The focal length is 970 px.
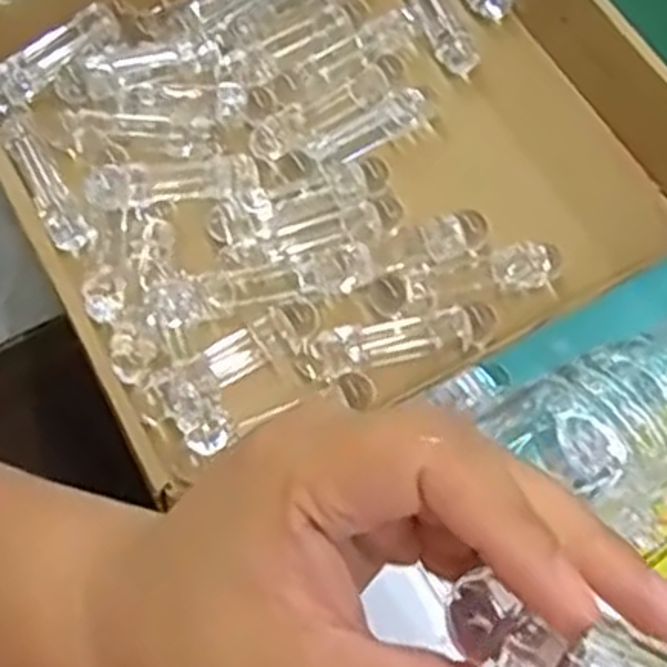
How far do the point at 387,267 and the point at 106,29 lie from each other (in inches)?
7.88

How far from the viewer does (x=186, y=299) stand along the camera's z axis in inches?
18.25

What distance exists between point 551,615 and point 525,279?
310mm

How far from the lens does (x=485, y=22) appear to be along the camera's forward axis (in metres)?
0.551

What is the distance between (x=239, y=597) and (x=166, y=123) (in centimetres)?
34.5

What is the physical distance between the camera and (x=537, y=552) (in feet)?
0.629

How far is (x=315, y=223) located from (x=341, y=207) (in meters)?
0.016

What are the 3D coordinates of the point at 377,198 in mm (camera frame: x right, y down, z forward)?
(22, -70, 494)

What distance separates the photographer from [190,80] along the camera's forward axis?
1.662ft

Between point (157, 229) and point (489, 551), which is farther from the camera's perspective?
point (157, 229)

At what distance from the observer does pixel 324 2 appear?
1.768ft

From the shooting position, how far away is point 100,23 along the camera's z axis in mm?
504

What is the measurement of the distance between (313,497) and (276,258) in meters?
0.286

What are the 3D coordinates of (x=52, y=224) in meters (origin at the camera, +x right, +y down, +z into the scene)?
(-0.142, -0.055, 0.477)

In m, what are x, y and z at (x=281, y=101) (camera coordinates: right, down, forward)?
(-0.029, -0.126, 0.515)

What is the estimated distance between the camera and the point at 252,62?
0.518m

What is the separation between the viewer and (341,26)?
0.534m

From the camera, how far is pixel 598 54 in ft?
1.767

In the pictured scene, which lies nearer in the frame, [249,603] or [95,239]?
[249,603]

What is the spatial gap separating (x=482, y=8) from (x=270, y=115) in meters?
0.143
